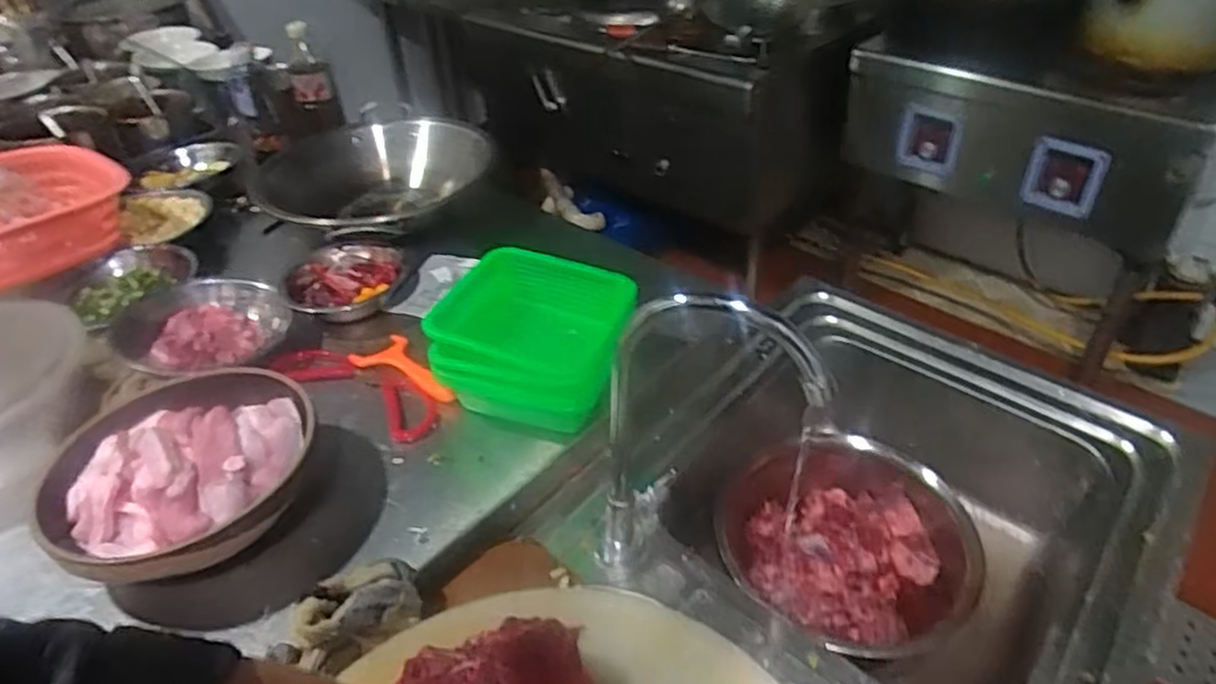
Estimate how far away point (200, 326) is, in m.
0.836
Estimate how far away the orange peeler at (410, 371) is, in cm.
80.5
